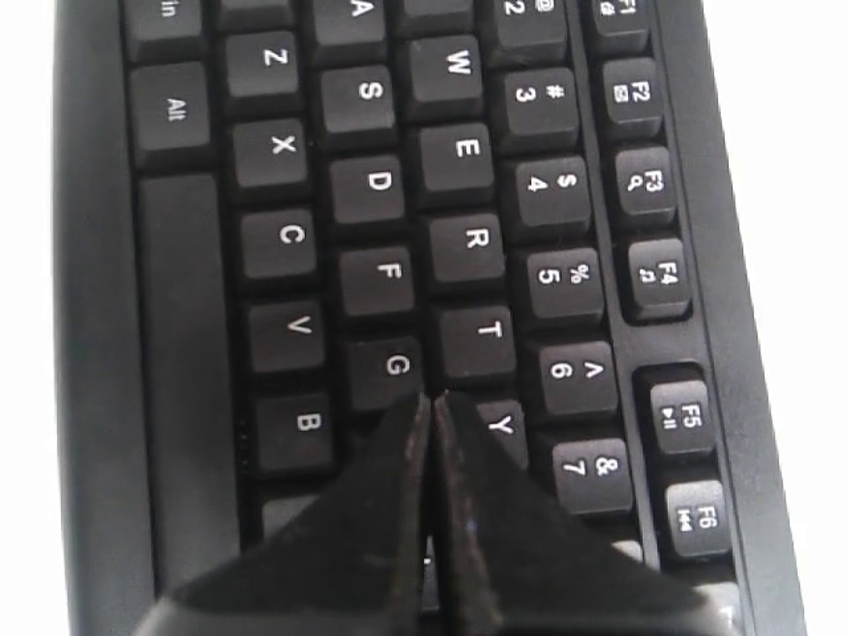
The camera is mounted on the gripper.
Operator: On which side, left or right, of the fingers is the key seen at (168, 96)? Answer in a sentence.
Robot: The side of the gripper that the key seen at (168, 96) is on is the left.
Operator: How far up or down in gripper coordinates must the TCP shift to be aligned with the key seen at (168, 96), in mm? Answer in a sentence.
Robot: The up/down offset of the key seen at (168, 96) from the tool axis, in the gripper's frame, is 64 mm up.
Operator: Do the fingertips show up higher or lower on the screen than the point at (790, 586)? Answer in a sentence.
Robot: In the photo, the fingertips appear higher than the point at (790, 586).
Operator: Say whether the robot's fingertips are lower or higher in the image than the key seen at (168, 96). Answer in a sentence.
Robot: In the image, the robot's fingertips appear lower than the key seen at (168, 96).
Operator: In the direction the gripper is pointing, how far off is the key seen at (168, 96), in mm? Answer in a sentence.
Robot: The forward distance from the fingertips along the gripper's pointing direction to the key seen at (168, 96) is 39 mm.
